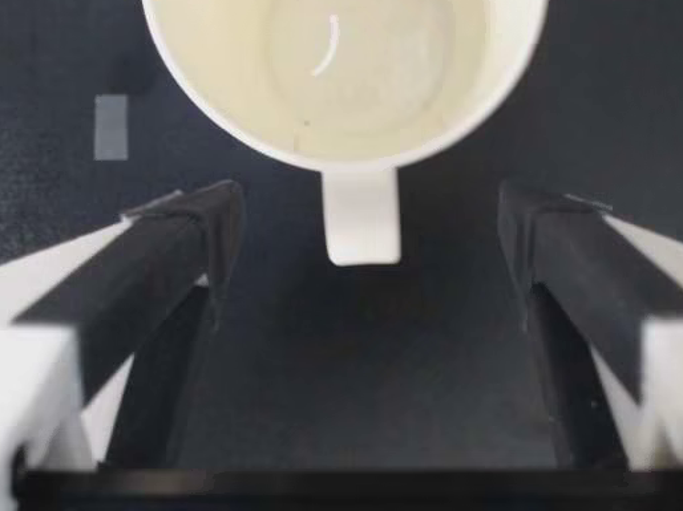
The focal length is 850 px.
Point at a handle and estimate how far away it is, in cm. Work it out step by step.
Pixel: (359, 199)
Edges: (325, 219), (398, 216)
Size in pixels = √((398 - 325)² + (219 - 216)²) = 73 px
Real size ≈ 1.5 cm
Depth = focal length · real size / size in pixels = 850 · 1.5 / 73 = 17.5 cm
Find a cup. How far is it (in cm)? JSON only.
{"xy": [347, 19], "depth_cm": 24.8}
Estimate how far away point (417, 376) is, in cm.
24.8
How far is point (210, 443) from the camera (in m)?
0.25
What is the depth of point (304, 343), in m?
0.25
